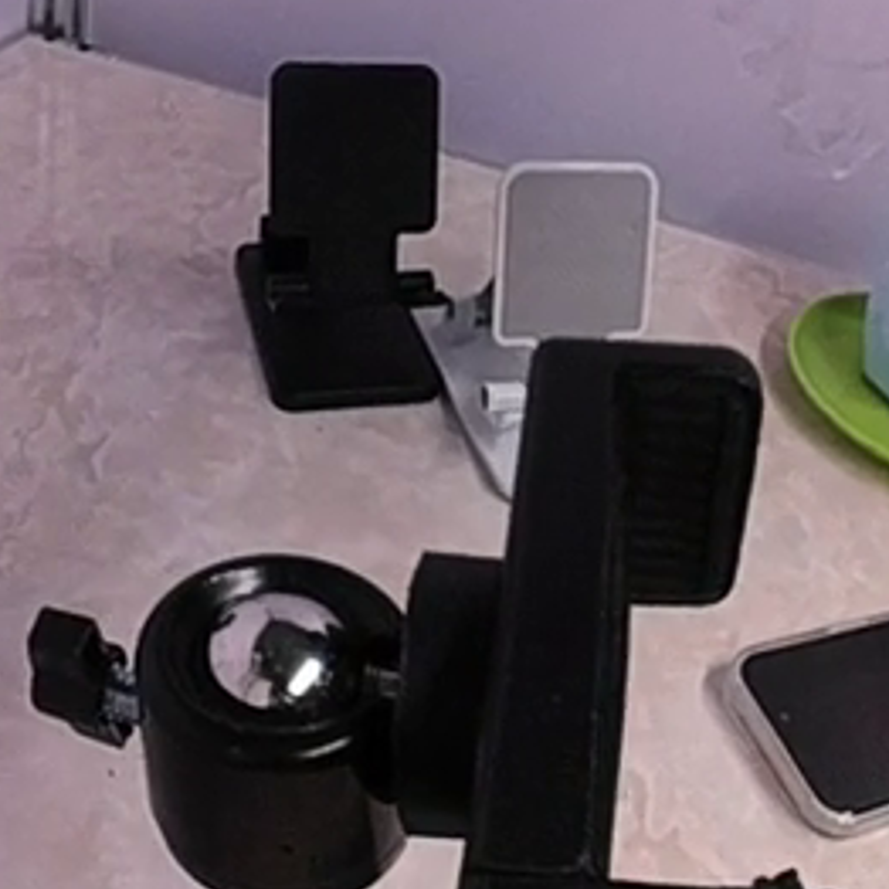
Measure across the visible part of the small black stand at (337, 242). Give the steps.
Real size ≈ 13.4 cm
Endpoints: (337, 66), (337, 405)
Apparent size = 405 − 66 = 339 px
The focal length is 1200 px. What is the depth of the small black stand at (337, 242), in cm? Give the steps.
Depth = focal length × real size ÷ apparent size = 1200 × 13.4 ÷ 339 = 47.4 cm
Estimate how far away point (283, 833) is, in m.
0.119
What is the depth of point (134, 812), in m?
0.305
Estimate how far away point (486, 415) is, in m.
0.467
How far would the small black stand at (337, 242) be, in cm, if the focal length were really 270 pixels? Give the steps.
Depth = focal length × real size ÷ apparent size = 270 × 13.4 ÷ 339 = 10.7 cm
